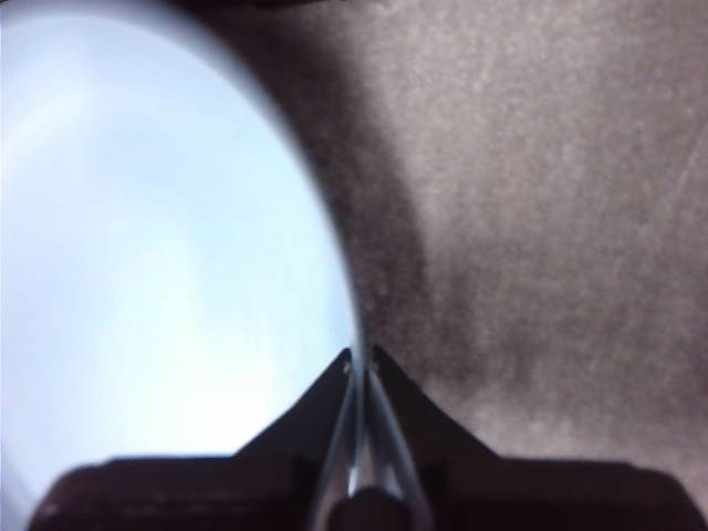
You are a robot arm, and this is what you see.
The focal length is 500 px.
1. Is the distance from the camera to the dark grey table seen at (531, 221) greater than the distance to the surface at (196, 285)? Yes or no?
No
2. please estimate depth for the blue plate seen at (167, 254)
About 0.164 meters
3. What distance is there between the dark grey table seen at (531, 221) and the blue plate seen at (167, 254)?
About 0.114 meters
